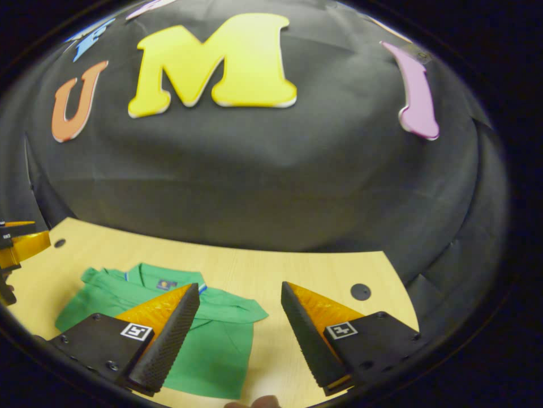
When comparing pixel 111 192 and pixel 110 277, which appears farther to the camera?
pixel 111 192

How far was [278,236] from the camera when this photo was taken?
42.6 centimetres

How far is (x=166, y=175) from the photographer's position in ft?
1.096

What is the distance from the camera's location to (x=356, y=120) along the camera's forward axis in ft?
0.946

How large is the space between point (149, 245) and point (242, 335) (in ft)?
1.107

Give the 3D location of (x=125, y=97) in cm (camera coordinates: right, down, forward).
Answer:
(-30.3, -28.1, 23.6)

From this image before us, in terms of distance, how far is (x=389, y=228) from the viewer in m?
0.418

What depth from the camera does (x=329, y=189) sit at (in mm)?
361

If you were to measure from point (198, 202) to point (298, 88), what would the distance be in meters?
0.333

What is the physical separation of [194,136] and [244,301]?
36.4 centimetres

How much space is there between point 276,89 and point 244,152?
5.88 inches

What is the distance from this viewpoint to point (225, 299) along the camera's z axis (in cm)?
28.6

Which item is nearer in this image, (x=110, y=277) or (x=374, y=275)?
(x=110, y=277)

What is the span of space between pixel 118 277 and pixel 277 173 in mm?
420

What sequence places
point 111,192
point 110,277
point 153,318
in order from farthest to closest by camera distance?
point 111,192 → point 110,277 → point 153,318

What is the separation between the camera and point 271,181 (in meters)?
0.349

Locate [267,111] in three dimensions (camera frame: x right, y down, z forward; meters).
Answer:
(0.001, -0.186, 0.286)

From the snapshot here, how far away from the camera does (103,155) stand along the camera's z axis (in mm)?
290

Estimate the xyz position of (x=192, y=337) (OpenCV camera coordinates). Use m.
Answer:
(-0.111, 0.242, 0.194)

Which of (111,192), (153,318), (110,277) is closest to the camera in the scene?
(153,318)

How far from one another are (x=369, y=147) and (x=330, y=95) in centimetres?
13.6

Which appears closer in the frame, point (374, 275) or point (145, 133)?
point (145, 133)

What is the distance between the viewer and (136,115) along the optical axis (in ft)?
0.865
